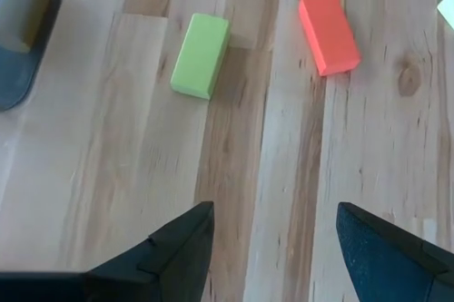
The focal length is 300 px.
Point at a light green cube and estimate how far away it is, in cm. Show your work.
Location: (200, 59)
Opposite edges: (181, 49), (220, 61)
Size in the image = √((220 - 181)² + (61 - 49)²) = 41 px
Real size ≈ 3.1 cm
Distance from the camera = focal length · real size / size in the image = 300 · 3.1 / 41 = 22.7 cm
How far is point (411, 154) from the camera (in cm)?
21.7
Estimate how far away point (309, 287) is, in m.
0.20
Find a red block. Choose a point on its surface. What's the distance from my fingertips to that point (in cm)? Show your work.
Where the fingertips would meet: pixel (280, 217), depth ≈ 11.0 cm
Red block: pixel (322, 18), depth ≈ 22.2 cm
Forward = object depth - fingertip depth = 22.2 - 11.0 = 11.2 cm
Right of the fingertips ≈ 4.2 cm
Down from the fingertips ≈ -13.1 cm
Total distance = √(forward² + right² + down²) = √(11.2² + 4.2² + (-13.1)²) = 17.7 cm
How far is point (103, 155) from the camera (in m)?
0.21
